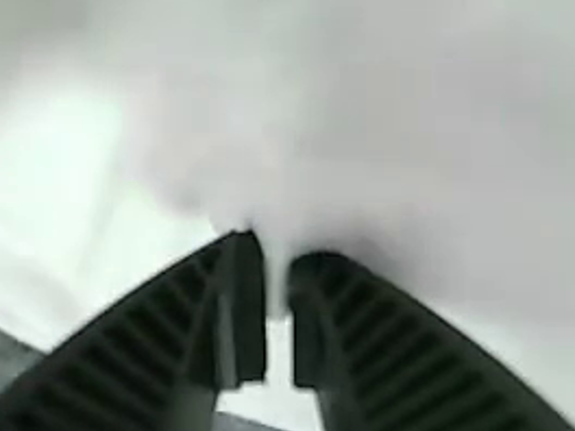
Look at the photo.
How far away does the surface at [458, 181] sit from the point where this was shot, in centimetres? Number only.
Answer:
17.0
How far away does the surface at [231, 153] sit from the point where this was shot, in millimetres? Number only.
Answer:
165
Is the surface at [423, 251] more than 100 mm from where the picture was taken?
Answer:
yes
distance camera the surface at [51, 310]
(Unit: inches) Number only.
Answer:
7.1
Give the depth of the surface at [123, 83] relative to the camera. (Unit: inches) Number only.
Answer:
6.4
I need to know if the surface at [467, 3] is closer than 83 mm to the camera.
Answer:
no
